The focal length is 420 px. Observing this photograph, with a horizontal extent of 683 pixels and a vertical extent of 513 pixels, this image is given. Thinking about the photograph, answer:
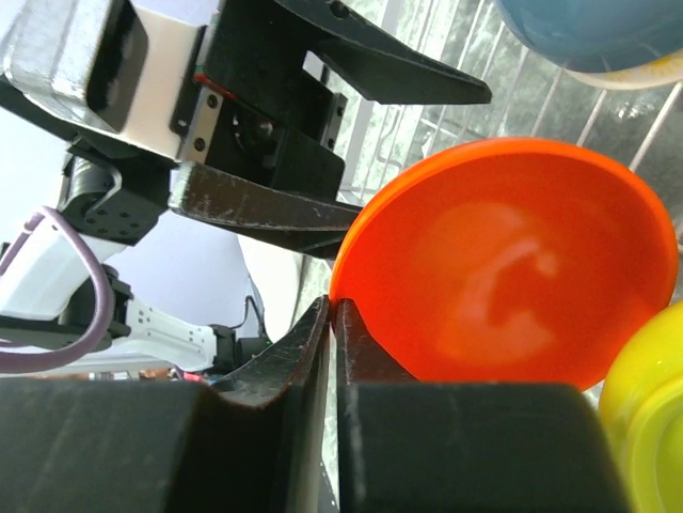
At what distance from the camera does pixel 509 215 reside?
0.475 ft

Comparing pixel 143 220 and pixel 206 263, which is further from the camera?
pixel 206 263

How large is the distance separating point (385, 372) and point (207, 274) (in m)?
0.955

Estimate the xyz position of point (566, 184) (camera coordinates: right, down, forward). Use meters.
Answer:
(0.067, -0.021, 0.128)

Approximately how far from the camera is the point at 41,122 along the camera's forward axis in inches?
8.96

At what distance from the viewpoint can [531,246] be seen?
15.1 cm

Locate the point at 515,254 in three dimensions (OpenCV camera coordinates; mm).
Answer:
(62, 0, 155)

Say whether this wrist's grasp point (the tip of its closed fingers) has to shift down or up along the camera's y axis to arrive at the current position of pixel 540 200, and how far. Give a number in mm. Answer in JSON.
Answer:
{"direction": "up", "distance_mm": 36}

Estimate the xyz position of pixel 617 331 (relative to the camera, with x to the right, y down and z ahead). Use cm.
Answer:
(9.4, 2.7, 14.6)

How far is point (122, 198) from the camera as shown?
0.269 meters

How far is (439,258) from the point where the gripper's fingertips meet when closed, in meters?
0.044

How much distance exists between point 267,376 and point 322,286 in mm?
494

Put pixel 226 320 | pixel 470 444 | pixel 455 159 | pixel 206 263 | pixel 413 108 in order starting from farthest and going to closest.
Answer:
pixel 226 320 → pixel 206 263 → pixel 413 108 → pixel 455 159 → pixel 470 444

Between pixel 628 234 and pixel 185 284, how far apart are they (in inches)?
37.94

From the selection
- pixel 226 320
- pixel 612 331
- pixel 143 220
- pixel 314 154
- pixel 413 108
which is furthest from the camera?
pixel 226 320

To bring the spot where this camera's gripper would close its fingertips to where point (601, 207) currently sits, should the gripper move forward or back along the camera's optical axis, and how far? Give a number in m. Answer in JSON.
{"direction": "back", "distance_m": 0.020}

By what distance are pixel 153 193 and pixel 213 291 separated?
0.764 m

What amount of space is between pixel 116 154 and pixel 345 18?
0.163 metres

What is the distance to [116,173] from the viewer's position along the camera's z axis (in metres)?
0.261

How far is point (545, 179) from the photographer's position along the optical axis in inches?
5.08

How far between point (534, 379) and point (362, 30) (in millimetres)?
168

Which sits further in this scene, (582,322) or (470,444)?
(582,322)

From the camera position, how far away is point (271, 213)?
0.184 m

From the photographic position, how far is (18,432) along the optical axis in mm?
32

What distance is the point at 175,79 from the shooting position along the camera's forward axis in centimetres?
17.8

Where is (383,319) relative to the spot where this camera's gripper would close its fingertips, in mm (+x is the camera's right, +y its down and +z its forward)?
(19, 7, 17)

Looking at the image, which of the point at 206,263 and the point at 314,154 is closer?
the point at 314,154
